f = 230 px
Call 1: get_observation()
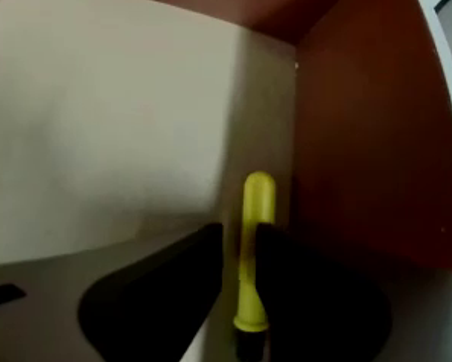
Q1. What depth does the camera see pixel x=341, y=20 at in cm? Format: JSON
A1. {"result_cm": 9.5}

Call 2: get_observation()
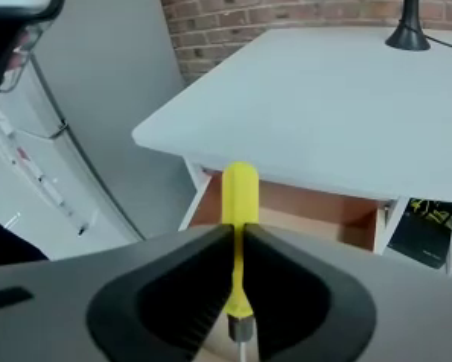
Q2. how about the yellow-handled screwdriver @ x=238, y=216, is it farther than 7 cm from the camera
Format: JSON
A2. {"result": true}

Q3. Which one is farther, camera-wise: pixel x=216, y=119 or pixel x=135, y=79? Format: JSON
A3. {"result": "pixel x=135, y=79"}

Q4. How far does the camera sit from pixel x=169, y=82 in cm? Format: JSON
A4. {"result_cm": 81.3}

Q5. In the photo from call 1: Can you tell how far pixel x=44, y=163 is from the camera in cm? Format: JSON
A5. {"result_cm": 10.7}

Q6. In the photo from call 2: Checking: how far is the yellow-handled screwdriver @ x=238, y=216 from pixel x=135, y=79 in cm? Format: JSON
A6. {"result_cm": 71.1}

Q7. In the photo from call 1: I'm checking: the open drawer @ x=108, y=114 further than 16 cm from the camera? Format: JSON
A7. {"result": false}

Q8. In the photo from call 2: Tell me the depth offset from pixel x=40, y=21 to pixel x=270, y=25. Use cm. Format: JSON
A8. {"result_cm": 50.6}

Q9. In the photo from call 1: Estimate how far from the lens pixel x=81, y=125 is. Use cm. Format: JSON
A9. {"result_cm": 11.2}

